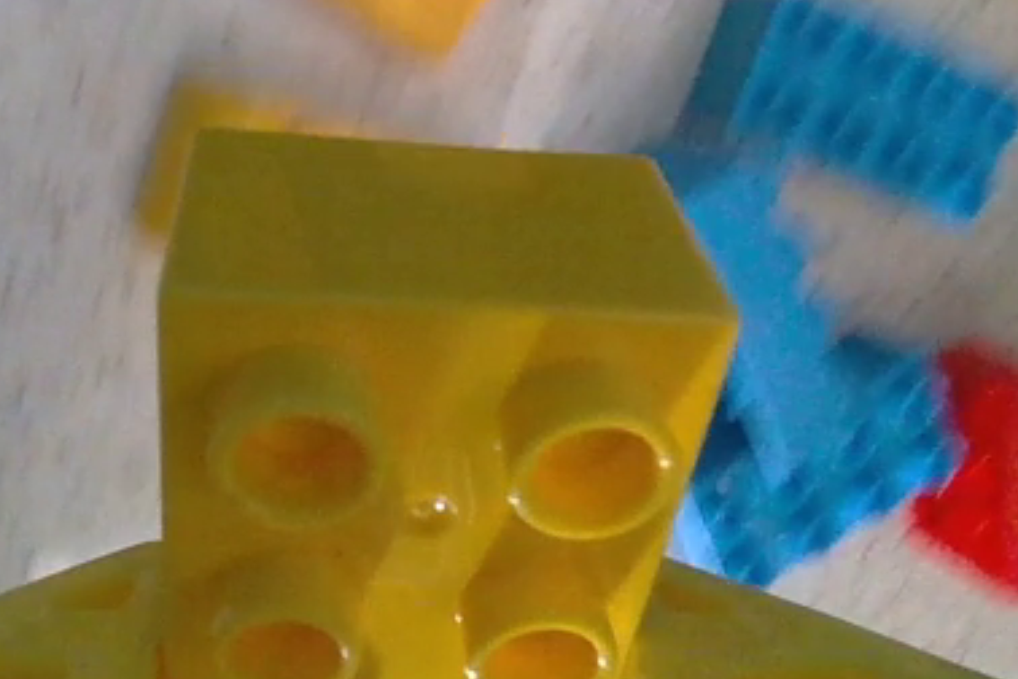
Is the blue lego @ (806, 76) skinnier than 0.5 in? Answer: no
Does the blue lego @ (806, 76) have to move left or right to be centred horizontally in the picture? Answer: left
